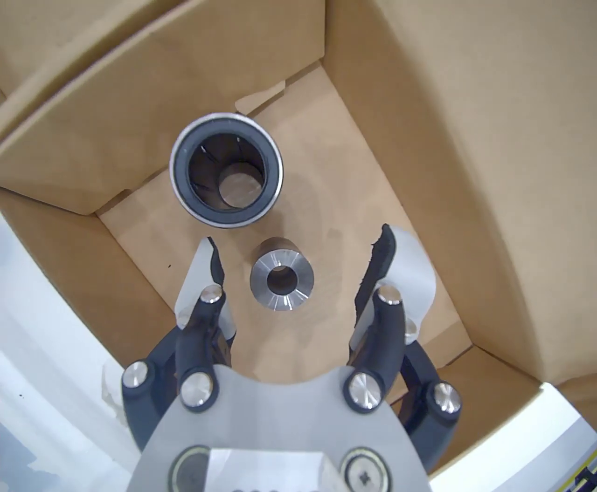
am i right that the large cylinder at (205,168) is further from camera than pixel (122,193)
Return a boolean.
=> False
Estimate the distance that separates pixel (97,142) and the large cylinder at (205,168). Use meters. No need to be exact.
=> Straight line: 0.06 m.
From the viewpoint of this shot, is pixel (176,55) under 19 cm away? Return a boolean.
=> True
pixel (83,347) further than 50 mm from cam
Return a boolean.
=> True
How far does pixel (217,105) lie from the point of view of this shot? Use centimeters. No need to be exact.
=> It's about 14 cm away.
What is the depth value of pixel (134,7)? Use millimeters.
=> I'd say 87 mm.
